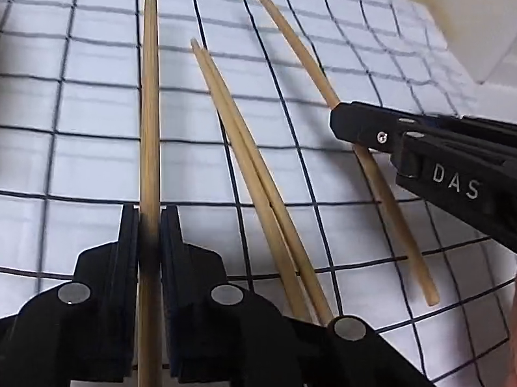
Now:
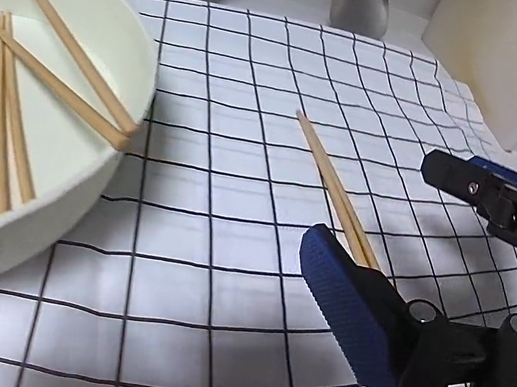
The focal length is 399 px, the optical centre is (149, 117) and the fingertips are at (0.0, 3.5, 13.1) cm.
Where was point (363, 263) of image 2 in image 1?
[283, 253]
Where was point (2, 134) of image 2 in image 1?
out of view
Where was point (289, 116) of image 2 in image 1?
[180, 48]
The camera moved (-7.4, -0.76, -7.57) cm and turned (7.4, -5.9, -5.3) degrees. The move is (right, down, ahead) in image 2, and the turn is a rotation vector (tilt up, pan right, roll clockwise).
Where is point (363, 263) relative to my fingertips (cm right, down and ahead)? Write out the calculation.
Same point in image 1: (283, 253)
Lens distortion: too large to triangulate
Estimated depth ≈ 23.2 cm
Right of the camera ≈ 14.6 cm
Down from the camera ≈ 10.1 cm
From the fingertips = (right, down, depth) - fingertips = (14.6, 10.1, 23.2) - (0.0, 3.5, 13.1) = (14.6, 6.6, 10.1) cm
Between the fingers? no
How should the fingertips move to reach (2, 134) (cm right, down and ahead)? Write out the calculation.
Same point in image 1: out of view, so can't triangulate
Estimated depth ≈ 23.8 cm
Right of the camera ≈ -9.2 cm
Down from the camera ≈ 1.1 cm
From the fingertips = (right, down, depth) - fingertips = (-9.2, 1.1, 23.8) - (0.0, 3.5, 13.1) = (-9.2, -2.4, 10.7) cm
Between the fingers? no
